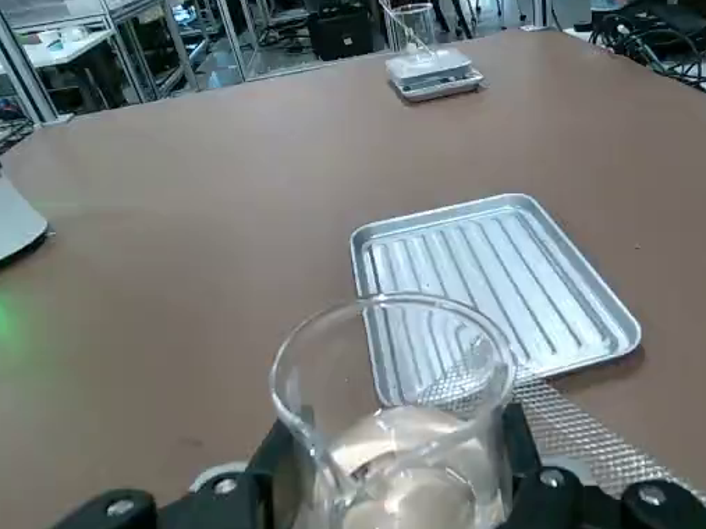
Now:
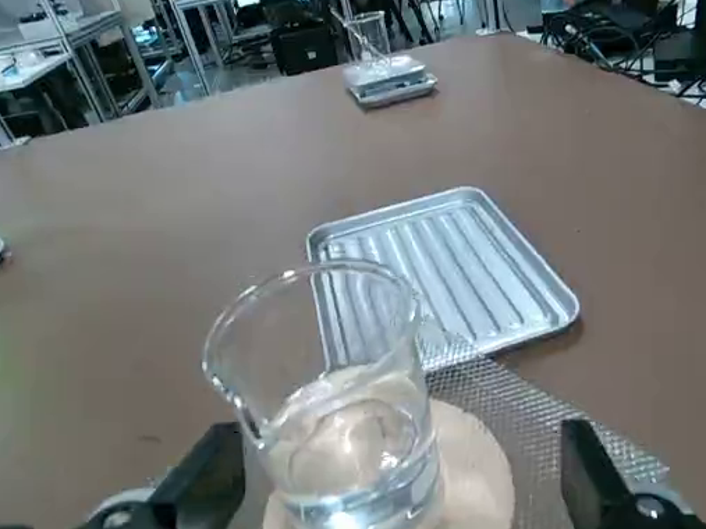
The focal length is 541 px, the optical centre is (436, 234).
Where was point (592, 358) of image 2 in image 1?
[655, 390]
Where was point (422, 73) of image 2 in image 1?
[468, 68]
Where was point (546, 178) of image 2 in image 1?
[599, 188]
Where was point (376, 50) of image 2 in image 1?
[422, 43]
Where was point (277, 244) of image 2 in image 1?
[319, 241]
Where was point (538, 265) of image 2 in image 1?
[595, 283]
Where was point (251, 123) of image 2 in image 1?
[291, 111]
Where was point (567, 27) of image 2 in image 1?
[619, 27]
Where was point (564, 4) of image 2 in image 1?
[616, 3]
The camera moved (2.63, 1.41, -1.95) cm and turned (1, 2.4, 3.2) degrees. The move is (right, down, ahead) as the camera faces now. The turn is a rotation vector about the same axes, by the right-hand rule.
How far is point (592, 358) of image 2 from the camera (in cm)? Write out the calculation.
Same point in image 1: (655, 390)
Lens distortion: small
Corrected for the turn = (655, 390) rotated by (-1, -2.4, -3.2) degrees = (639, 386)
Parallax in x = 639 - 592 = 47 px
Pixels from centre = 639 - 436 = 203 px
Depth = (focal length * move right - pixels from centre * move ahead) / parallax = (541 * 2.63 - 203 * (-1.95)) / 47 = (1422.83 - (-395.85)) / 47 = 1818.68 / 47 = 38.7 cm
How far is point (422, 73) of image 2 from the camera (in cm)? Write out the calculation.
Same point in image 1: (468, 68)
Lens distortion: small
Corrected for the turn = (468, 68) rotated by (-1, -2.4, -3.2) degrees = (436, 78)
Parallax in x = 436 - 422 = 14 px
Pixels from centre = 436 - 436 = 0 px
Depth = (focal length * move right - pixels from centre * move ahead) / parallax = (541 * 2.63 - 0 * (-1.95)) / 14 = (1422.83 - 0) / 14 = 1422.83 / 14 = 101.6 cm
